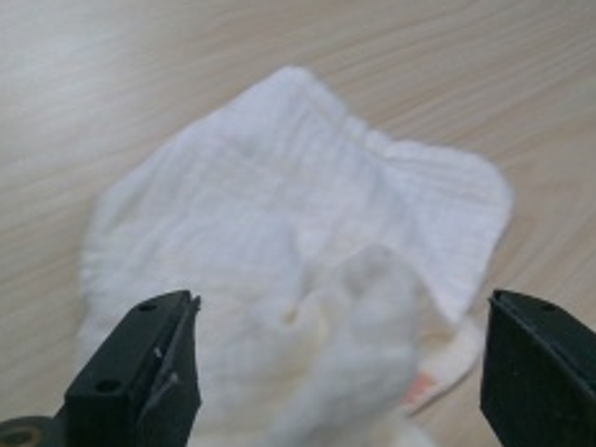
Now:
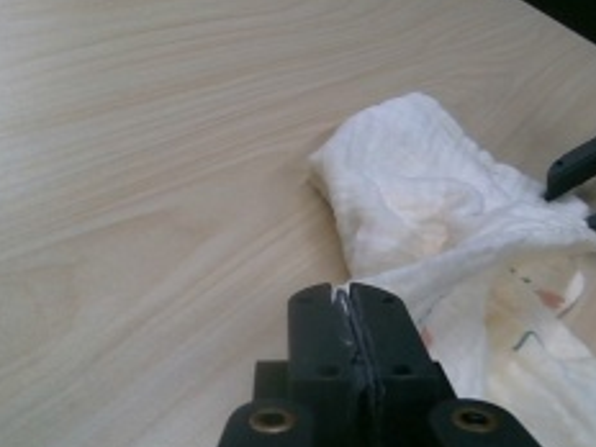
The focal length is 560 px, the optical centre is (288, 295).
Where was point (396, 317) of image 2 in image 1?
on the gripper
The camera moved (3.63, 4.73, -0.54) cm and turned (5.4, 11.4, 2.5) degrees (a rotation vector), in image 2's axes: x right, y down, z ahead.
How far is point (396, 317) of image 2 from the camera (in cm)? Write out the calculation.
Match in image 1: it moves with the camera, so can't triangulate
Estimated depth: about 9.7 cm
